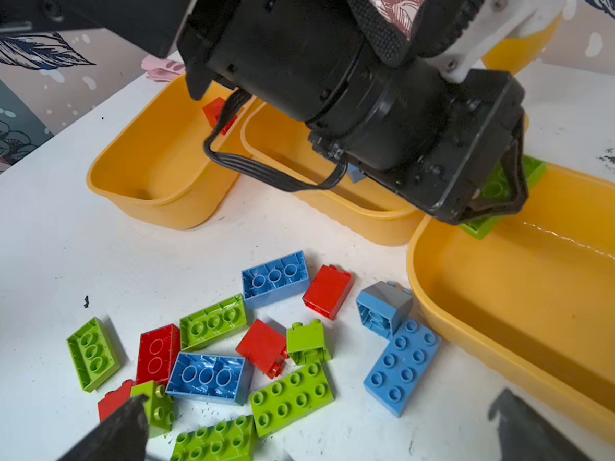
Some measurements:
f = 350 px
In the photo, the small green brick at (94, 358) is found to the left of the gripper.
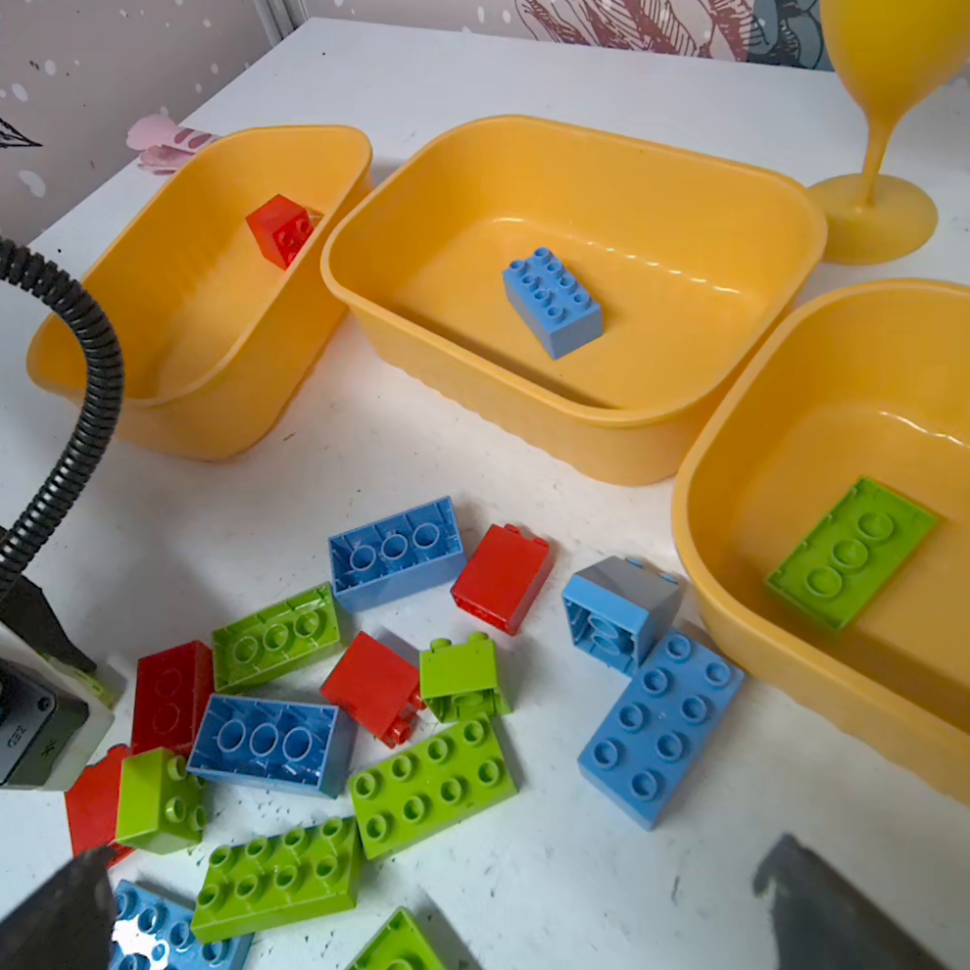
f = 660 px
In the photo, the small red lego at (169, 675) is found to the left of the gripper.
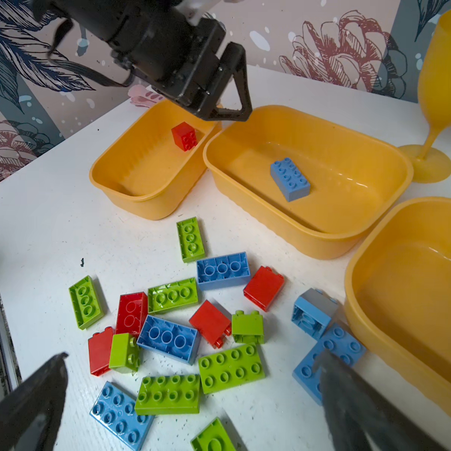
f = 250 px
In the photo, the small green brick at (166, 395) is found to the left of the gripper.
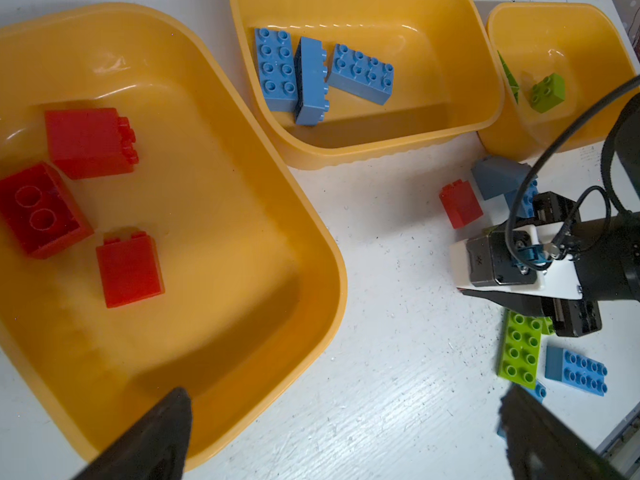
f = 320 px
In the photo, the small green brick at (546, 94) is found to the right of the gripper.
